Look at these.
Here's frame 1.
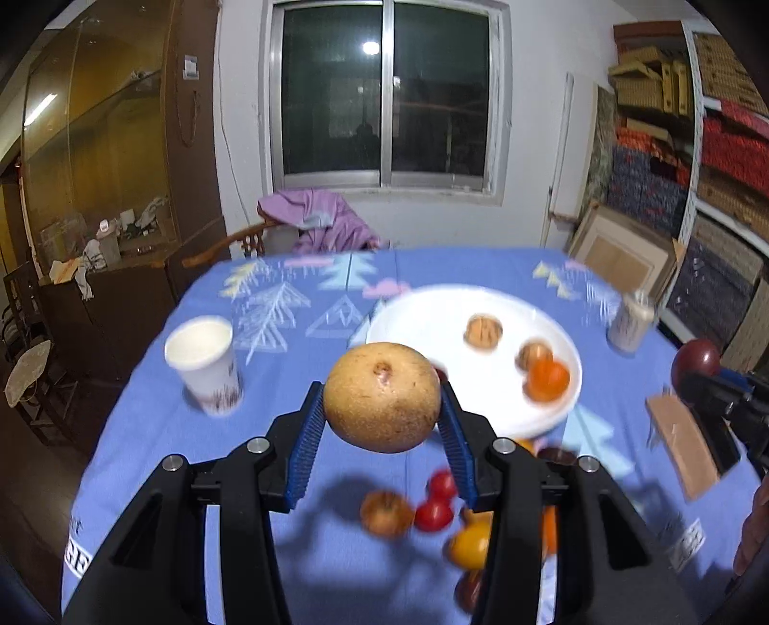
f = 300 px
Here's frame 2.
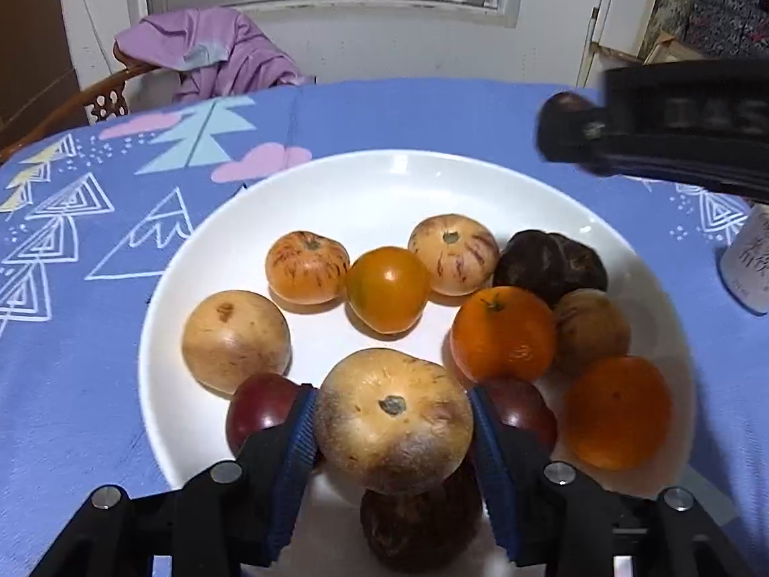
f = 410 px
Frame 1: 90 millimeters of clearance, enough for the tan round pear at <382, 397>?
yes
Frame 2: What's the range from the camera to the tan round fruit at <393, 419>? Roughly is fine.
100 millimeters
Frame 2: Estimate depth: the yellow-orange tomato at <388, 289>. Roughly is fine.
175 millimeters
